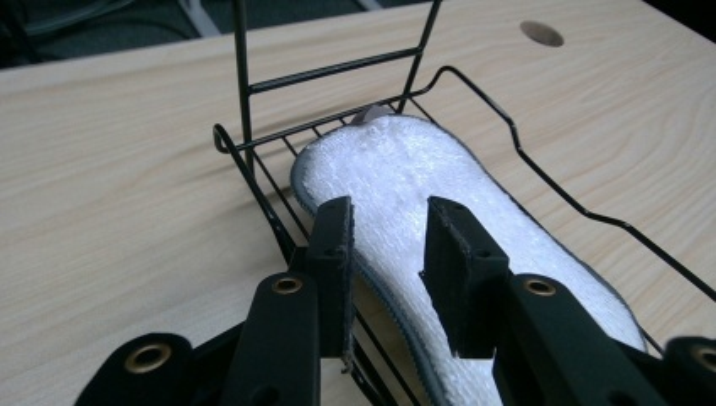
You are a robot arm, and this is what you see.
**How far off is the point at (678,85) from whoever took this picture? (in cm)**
37.8 cm

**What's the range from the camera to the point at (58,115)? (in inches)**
8.3 in

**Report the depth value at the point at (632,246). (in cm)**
23.7 cm

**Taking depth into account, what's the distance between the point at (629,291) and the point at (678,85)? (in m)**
0.295 m

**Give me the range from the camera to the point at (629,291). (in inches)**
8.5 in

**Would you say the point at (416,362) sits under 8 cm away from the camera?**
no

